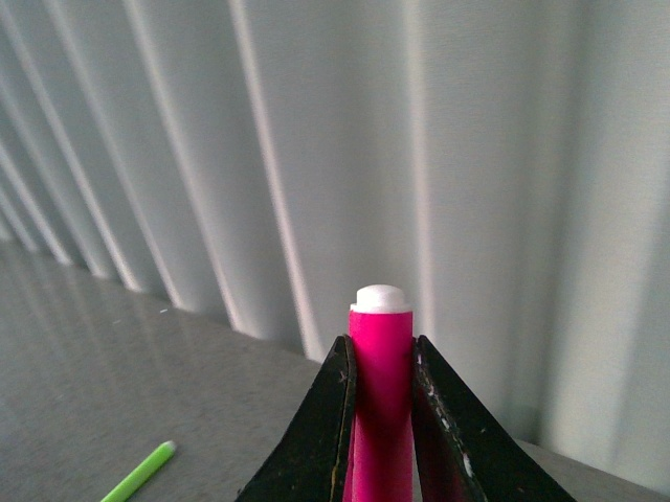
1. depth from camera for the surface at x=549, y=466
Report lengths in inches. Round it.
Close to 15 inches.
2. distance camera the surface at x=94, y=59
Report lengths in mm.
It's 503 millimeters away.
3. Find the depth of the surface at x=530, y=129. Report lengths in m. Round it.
0.31 meters or so.
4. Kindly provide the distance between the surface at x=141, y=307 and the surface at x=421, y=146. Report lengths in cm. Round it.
Close to 59 centimeters.
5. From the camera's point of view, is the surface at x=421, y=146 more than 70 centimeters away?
nope
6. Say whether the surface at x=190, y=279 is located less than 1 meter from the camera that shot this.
yep
